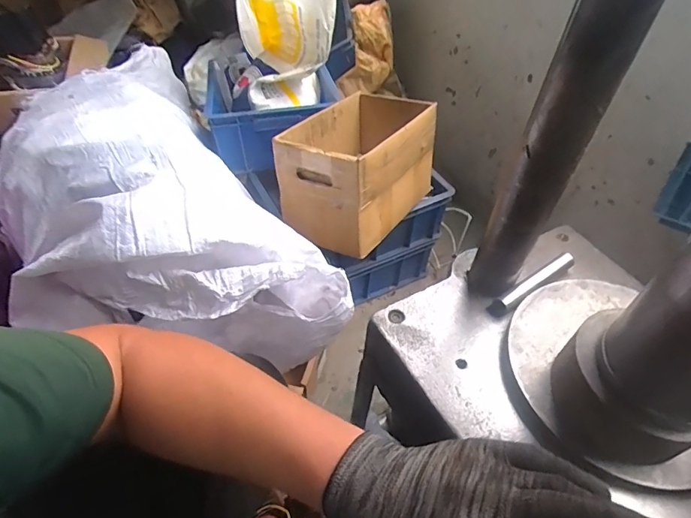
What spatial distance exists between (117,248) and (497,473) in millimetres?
492

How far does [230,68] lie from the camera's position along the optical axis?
3.812 ft

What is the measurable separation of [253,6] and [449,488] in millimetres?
996

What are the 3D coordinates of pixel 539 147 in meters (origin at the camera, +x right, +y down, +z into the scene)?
(0.200, -0.115, 0.464)

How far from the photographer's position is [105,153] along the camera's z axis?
707 millimetres

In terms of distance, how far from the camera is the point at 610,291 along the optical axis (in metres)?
0.621

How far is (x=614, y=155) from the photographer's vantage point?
3.363 ft

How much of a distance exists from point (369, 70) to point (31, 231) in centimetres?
89.8

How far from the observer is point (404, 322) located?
0.595 m

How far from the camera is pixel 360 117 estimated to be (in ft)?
3.191

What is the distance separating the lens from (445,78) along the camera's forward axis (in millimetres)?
1361

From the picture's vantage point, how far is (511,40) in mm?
1190

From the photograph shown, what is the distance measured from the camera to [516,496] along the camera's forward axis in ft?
0.810

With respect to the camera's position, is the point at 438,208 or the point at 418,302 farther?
the point at 438,208

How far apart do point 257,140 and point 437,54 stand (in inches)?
27.94

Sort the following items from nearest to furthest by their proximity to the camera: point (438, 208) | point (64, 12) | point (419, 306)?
point (419, 306), point (438, 208), point (64, 12)

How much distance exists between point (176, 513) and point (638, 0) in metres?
0.678

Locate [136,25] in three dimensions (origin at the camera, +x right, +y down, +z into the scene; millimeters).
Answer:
(-747, -833, 1608)

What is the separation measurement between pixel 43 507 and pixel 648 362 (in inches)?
24.78

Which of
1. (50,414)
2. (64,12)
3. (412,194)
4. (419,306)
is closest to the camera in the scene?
(50,414)

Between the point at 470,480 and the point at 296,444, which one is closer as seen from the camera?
the point at 470,480

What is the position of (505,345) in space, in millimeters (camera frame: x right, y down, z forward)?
(199, 108, 563)

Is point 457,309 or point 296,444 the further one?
point 457,309
